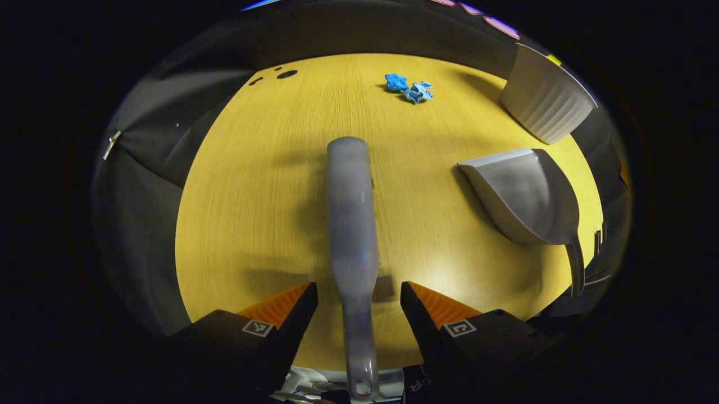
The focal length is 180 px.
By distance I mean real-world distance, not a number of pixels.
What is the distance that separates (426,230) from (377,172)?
8.5 centimetres

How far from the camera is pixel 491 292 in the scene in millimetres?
134

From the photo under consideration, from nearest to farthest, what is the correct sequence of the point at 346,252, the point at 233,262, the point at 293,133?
the point at 346,252 < the point at 233,262 < the point at 293,133

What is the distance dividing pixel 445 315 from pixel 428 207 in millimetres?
120

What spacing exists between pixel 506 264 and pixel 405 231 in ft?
0.448

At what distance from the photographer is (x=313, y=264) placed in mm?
156

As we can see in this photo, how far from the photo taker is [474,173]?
6.17 inches

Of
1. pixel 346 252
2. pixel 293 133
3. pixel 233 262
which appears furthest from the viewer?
pixel 293 133

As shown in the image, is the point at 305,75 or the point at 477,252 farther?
the point at 305,75

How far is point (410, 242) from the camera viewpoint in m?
0.160

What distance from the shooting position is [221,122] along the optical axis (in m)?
0.242

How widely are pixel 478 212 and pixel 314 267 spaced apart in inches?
7.24

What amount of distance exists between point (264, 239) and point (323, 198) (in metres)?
0.080

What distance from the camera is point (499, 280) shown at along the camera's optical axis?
0.138 metres

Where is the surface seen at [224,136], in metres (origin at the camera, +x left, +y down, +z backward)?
(0.232, -0.135, -0.224)

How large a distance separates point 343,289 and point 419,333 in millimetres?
63

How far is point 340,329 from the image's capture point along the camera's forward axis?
0.131 metres

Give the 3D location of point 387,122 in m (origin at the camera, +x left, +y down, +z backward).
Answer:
(-0.039, -0.127, -0.216)

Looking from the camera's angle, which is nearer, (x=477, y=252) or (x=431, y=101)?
(x=477, y=252)

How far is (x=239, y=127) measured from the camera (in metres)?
0.229

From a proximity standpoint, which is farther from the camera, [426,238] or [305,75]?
[305,75]

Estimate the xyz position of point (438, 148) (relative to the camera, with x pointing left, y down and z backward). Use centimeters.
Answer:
(-9.9, -8.1, -19.9)

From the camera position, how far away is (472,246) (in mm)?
155
